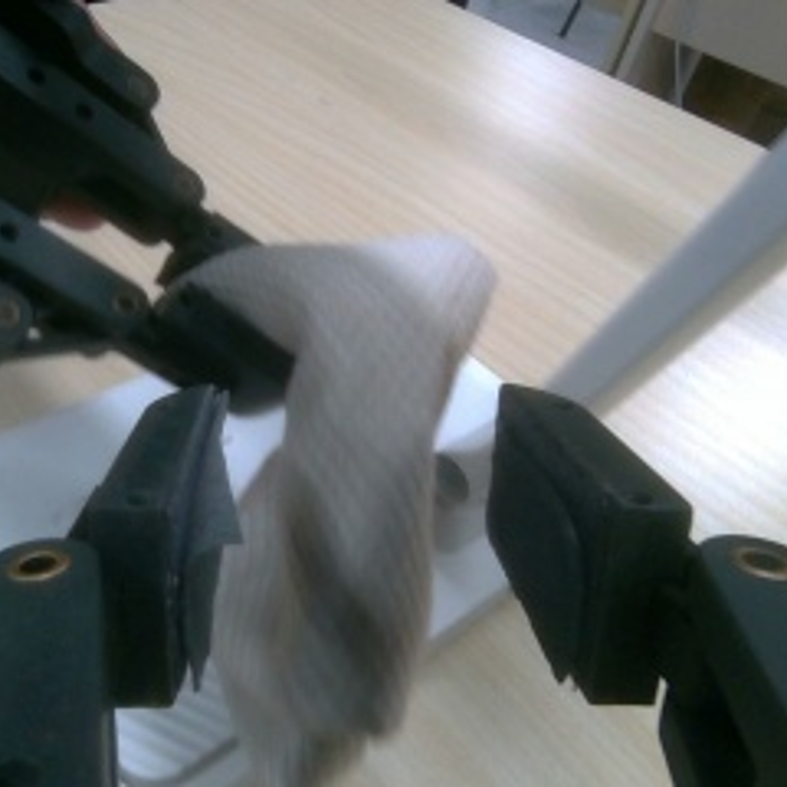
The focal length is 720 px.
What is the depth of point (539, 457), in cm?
8.5
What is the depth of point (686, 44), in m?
1.48
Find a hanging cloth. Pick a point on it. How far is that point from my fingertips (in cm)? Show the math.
Where the fingertips would meet: pixel (350, 435), depth: about 11.2 cm
Hanging cloth: pixel (355, 378), depth: about 12.0 cm
Forward = object depth - fingertip depth = 12.0 - 11.2 = 0.8 cm
Right of the fingertips: about 0.2 cm
Down from the fingertips: about -0.9 cm
Total distance = sqrt(forward^2 + right^2 + down^2) = sqrt(0.8^2 + 0.2^2 + (-0.9)^2) = 1.2 cm
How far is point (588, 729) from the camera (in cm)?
18.4
